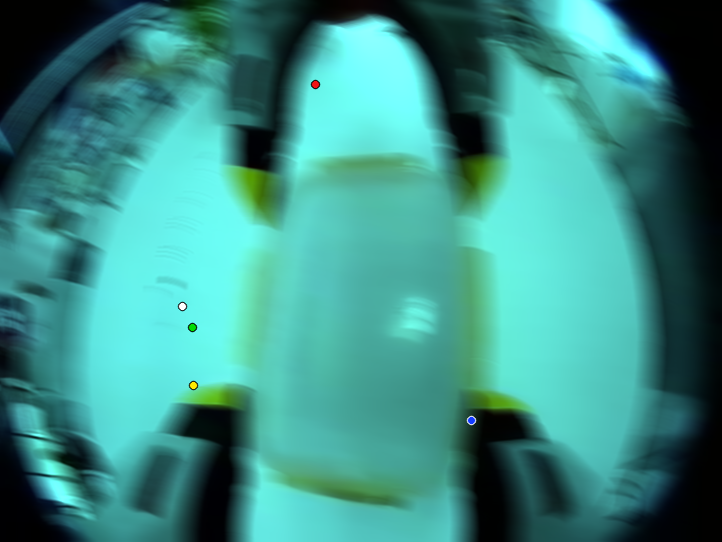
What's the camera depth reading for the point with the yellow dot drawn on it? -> 187 mm
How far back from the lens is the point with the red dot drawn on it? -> 306 mm
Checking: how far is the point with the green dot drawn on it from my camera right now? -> 206 mm
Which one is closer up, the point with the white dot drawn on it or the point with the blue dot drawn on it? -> The point with the blue dot drawn on it
